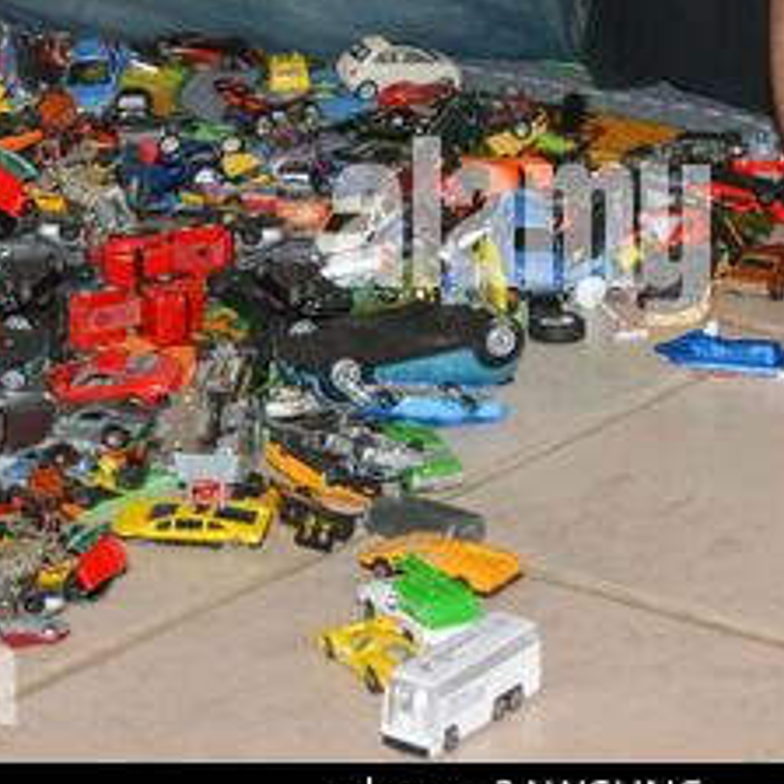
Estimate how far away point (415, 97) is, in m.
2.74
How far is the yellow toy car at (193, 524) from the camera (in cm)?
219.6
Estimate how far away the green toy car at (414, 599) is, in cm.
209.6
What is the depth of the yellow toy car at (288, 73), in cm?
277.7
